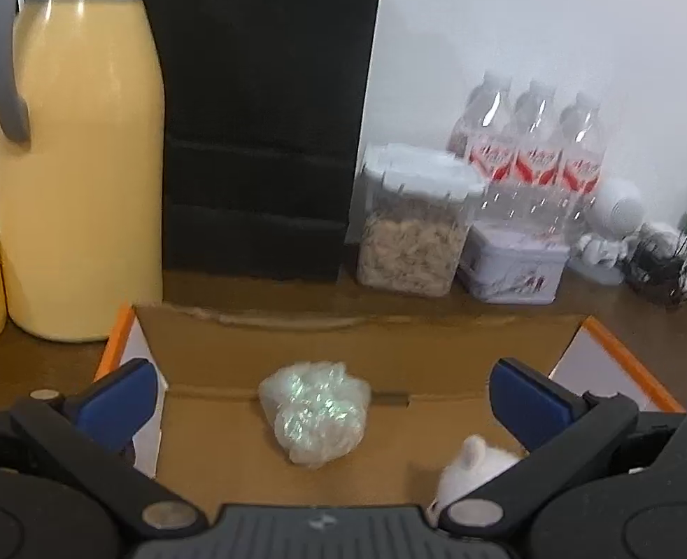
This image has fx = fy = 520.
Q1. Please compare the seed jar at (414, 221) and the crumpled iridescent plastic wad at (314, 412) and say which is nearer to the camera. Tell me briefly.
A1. the crumpled iridescent plastic wad

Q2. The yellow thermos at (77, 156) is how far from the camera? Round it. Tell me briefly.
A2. Maybe 31 cm.

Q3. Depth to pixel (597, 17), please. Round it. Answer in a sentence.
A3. Its depth is about 54 cm.

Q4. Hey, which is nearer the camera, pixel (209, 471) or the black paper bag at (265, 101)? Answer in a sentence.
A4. Pixel (209, 471) is closer.

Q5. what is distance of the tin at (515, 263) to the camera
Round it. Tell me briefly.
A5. Close to 52 cm.

